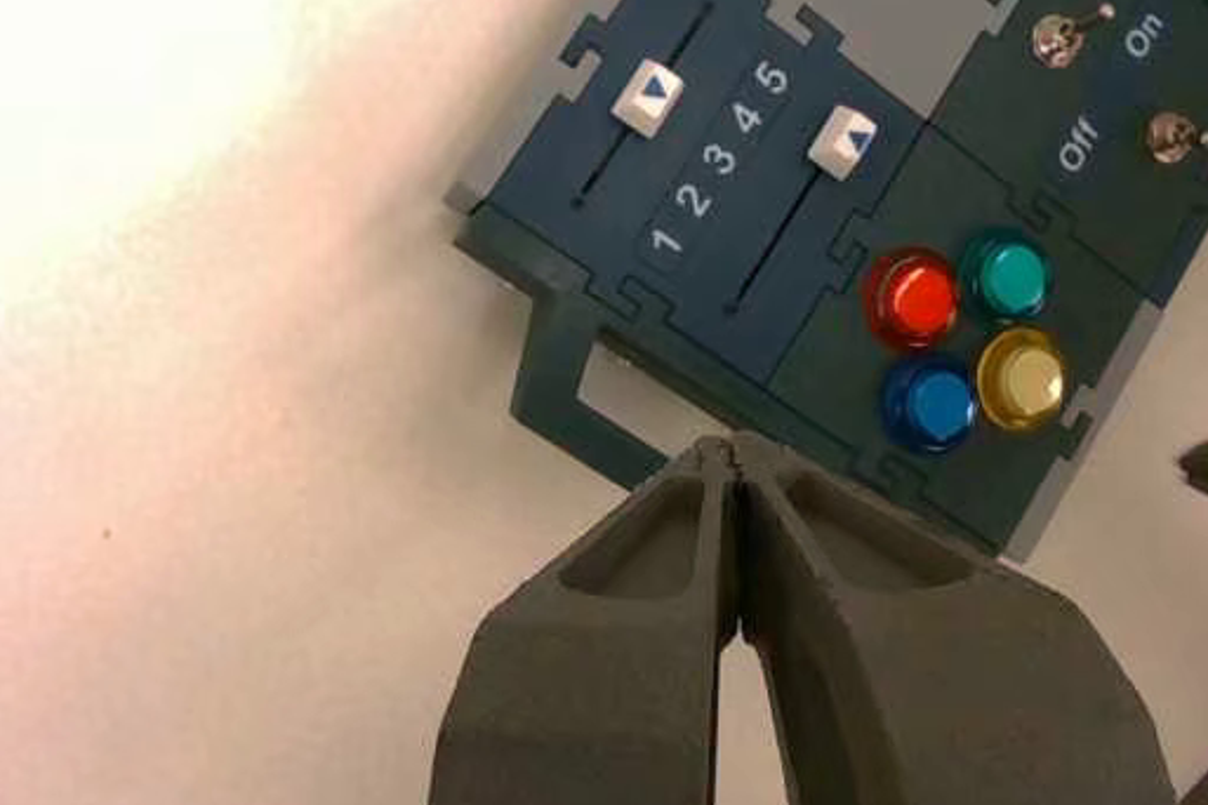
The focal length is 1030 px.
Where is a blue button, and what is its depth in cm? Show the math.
Location: (931, 394)
Edge pixels: (928, 356), (928, 453)
Span in pixels = 453 - 356 = 97 px
True span ≈ 3.0 cm
Depth = focal length · true span / span in pixels = 1030 · 3.0 / 97 = 31.9 cm
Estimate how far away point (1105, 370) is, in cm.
34.0
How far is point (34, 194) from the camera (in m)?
0.33
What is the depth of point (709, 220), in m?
0.30
